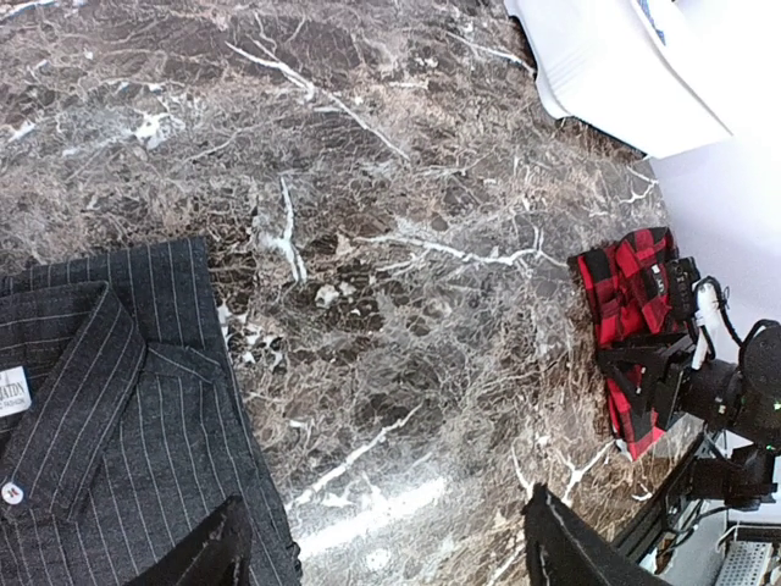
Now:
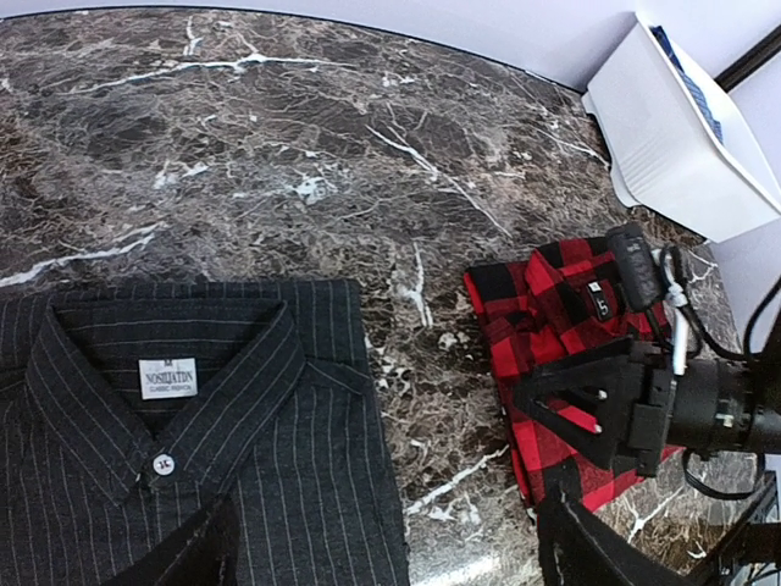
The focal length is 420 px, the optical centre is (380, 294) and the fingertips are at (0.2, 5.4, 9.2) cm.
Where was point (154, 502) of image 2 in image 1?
[15, 533]
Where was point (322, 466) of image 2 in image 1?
[183, 470]
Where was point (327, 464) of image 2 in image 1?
[188, 466]
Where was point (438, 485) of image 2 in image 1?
[329, 468]
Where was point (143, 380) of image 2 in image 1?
out of view
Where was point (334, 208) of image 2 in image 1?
[181, 148]
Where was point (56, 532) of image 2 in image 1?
out of view
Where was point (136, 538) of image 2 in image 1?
[8, 573]
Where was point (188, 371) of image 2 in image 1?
[18, 382]
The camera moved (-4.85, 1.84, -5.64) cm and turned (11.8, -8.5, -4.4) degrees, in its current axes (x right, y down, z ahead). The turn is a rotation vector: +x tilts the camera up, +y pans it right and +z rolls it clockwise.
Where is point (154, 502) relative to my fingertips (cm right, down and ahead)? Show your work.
Same point in image 1: (15, 533)
Lens distortion: too large to triangulate
Depth by eye ≈ 18.1 cm
Right of the camera ≈ -11.9 cm
Down from the camera ≈ 11.0 cm
From the fingertips = (right, down, depth) - fingertips = (-11.9, 11.0, 18.1) - (0.2, 5.4, 9.2) = (-12.1, 5.6, 8.9) cm
Between the fingers? no
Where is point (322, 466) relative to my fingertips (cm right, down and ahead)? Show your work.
Same point in image 1: (183, 470)
Lens distortion: too large to triangulate
Depth by eye ≈ 23.5 cm
Right of the camera ≈ -3.4 cm
Down from the camera ≈ 10.3 cm
From the fingertips = (right, down, depth) - fingertips = (-3.4, 10.3, 23.5) - (0.2, 5.4, 9.2) = (-3.6, 4.9, 14.3) cm
Between the fingers? no
